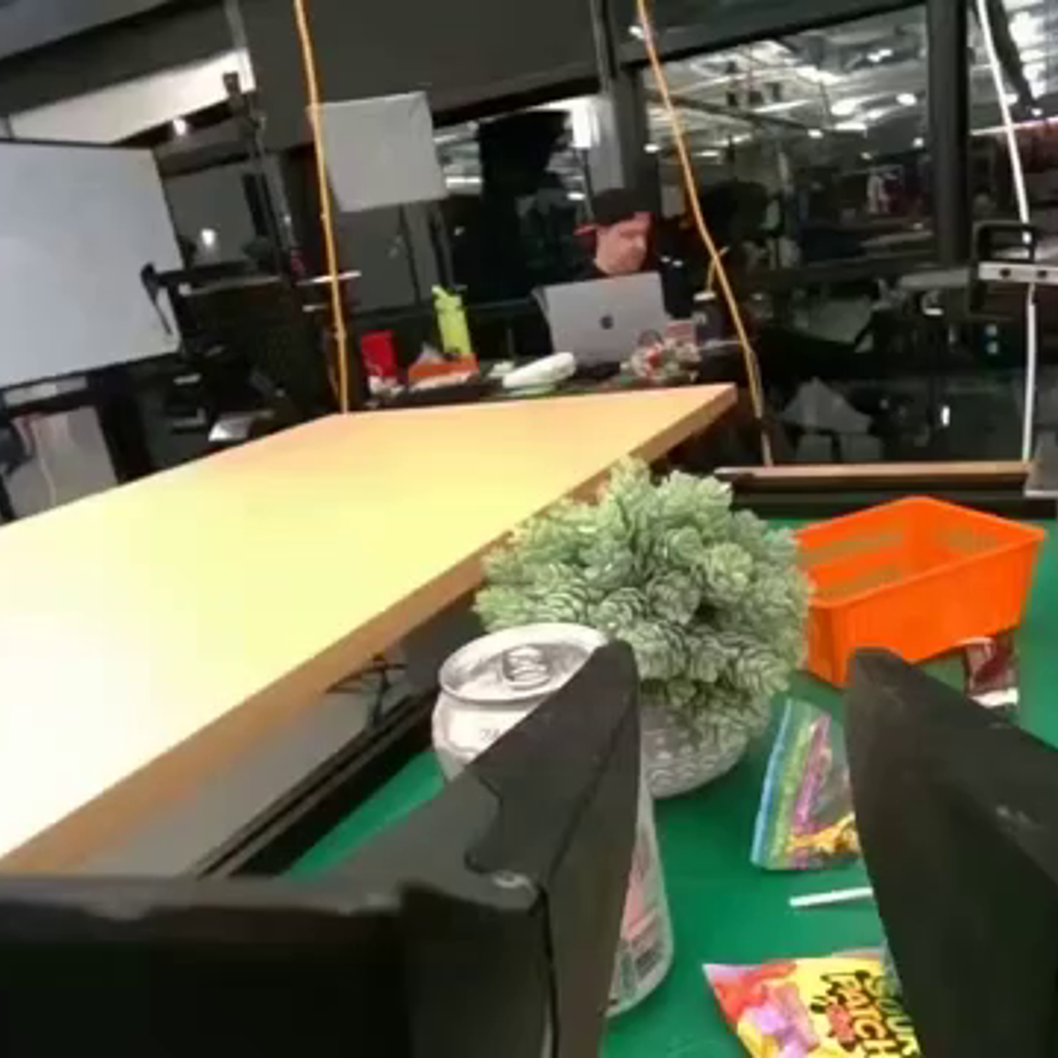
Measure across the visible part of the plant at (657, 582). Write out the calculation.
Physical span ≈ 13.0 cm
Endpoints: (534, 518), (800, 656)
Span in pixels = sqrt((800 - 534)^2 + (656 - 518)^2) = 300 px
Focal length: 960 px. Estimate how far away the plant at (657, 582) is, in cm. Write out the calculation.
Depth = focal length * physical span / span in pixels = 960 * 13.0 / 300 = 41.6 cm
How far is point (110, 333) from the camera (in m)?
3.361
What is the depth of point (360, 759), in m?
0.482
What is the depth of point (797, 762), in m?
0.398
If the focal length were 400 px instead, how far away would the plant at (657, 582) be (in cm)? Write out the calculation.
Depth = focal length * physical span / span in pixels = 400 * 13.0 / 300 = 17.3 cm
